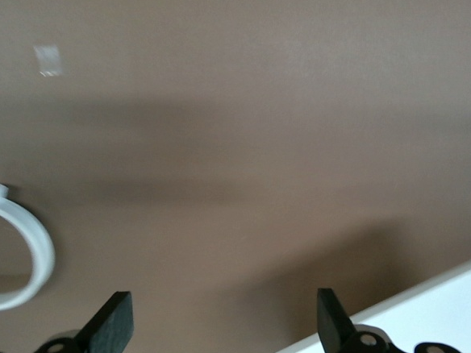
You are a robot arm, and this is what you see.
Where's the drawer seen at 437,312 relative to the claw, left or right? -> Right.
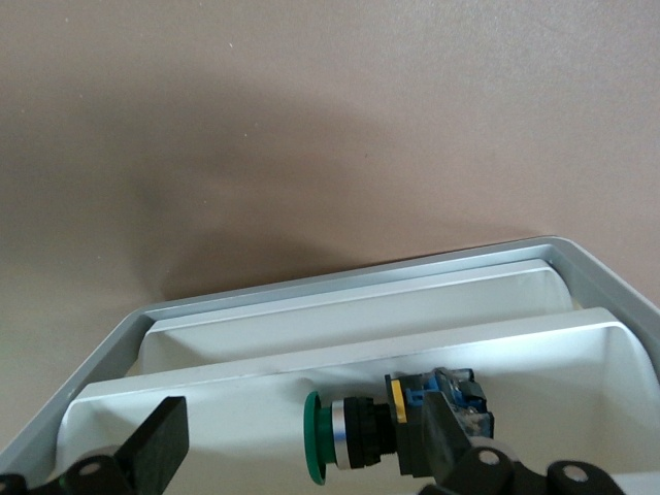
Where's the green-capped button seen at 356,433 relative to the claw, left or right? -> Right.
